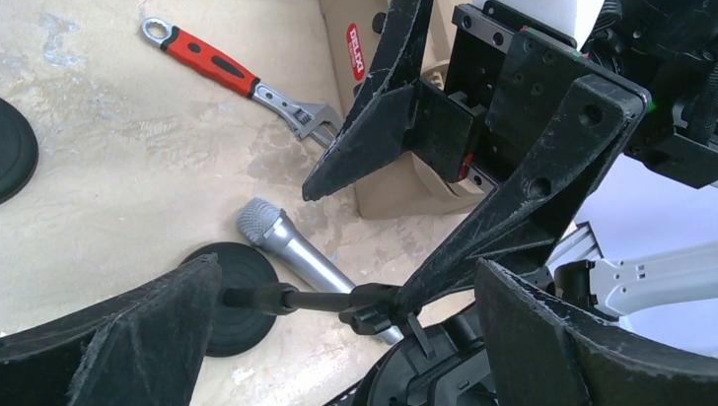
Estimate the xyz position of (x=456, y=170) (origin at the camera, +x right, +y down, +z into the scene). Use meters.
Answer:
(0.055, -0.018, 0.240)

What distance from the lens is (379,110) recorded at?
0.226m

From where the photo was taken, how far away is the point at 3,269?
343 mm

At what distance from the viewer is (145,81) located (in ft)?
1.461

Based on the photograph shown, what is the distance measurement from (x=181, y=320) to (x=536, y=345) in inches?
3.56

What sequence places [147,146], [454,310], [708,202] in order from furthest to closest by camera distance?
1. [708,202]
2. [454,310]
3. [147,146]

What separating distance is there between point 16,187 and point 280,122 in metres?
0.267

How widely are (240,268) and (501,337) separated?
35.6 centimetres

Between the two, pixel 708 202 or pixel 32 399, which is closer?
pixel 32 399

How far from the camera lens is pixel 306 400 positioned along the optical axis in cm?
44.6

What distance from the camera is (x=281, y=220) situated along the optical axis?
0.438m

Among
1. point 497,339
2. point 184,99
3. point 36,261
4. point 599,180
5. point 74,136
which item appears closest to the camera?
point 497,339

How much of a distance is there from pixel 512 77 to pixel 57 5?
455 millimetres

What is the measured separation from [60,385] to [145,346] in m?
0.026

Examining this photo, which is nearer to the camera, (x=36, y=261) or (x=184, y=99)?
(x=36, y=261)

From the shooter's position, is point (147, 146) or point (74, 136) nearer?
point (74, 136)

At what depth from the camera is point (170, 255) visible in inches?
16.25

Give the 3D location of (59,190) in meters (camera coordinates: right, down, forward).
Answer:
(-0.264, -0.011, 0.378)

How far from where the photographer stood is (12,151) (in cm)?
35.7

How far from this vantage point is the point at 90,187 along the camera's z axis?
1.285 ft

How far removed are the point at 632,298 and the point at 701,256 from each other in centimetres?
8.8

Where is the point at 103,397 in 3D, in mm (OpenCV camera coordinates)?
(-49, 37, 82)

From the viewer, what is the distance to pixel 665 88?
8.99 inches
